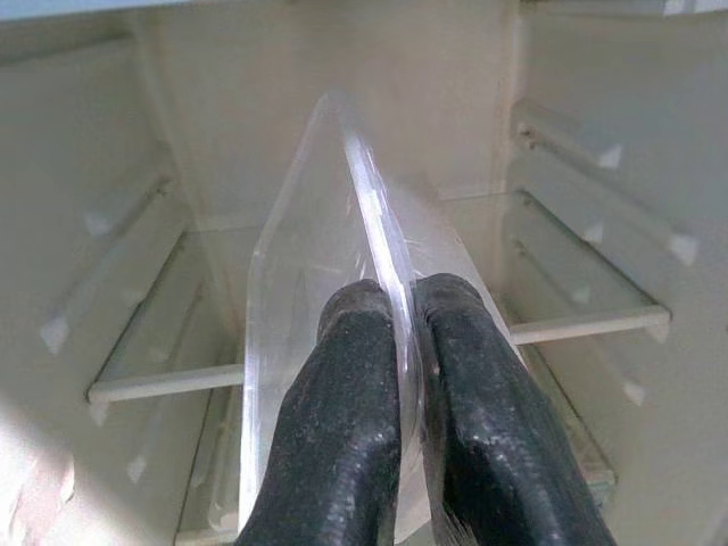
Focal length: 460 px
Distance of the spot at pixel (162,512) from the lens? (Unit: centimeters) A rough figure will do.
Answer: 36cm from the camera.
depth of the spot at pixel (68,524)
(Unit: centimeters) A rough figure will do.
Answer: Maybe 26cm.
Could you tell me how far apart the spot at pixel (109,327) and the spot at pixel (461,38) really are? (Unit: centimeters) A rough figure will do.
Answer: Straight line: 39cm.
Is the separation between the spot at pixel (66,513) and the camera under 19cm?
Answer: no
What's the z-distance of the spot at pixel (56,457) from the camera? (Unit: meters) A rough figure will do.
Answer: Approximately 0.25m.
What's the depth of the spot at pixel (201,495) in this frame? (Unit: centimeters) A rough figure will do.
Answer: It's roughly 40cm from the lens.
